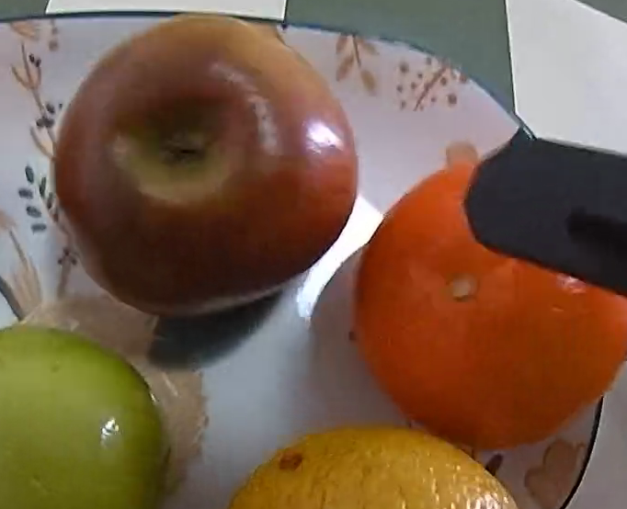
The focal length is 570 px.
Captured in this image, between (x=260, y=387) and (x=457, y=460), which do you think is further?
(x=260, y=387)

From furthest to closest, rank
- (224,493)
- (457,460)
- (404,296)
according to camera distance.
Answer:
(224,493) > (404,296) > (457,460)

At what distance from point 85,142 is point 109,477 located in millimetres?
69

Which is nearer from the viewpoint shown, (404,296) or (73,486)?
(73,486)

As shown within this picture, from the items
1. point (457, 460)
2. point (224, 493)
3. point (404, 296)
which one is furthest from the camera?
point (224, 493)

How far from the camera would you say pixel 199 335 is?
6.10 inches

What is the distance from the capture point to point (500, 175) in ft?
0.30

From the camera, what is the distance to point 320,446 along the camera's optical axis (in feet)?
0.32

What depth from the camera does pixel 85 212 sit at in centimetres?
11.2

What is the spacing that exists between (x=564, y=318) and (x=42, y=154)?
0.495 ft

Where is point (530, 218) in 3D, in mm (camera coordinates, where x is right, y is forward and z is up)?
(33, 84, 7)

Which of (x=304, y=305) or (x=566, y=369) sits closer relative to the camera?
(x=566, y=369)

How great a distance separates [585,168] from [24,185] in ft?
0.49

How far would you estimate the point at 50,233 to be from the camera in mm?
156

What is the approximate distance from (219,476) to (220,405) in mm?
20

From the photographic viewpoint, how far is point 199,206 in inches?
4.27

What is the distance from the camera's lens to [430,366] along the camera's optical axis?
11.9cm

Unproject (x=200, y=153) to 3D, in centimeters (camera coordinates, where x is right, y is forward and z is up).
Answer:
(-2.2, 10.9, 2.1)

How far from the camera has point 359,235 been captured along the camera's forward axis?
16.8 cm

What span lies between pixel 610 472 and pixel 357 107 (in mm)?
155

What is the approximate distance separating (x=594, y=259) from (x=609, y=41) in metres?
0.20

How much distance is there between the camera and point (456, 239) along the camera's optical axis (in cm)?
11.4

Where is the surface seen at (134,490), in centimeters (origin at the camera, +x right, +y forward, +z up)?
(-3.9, 10.9, -4.8)
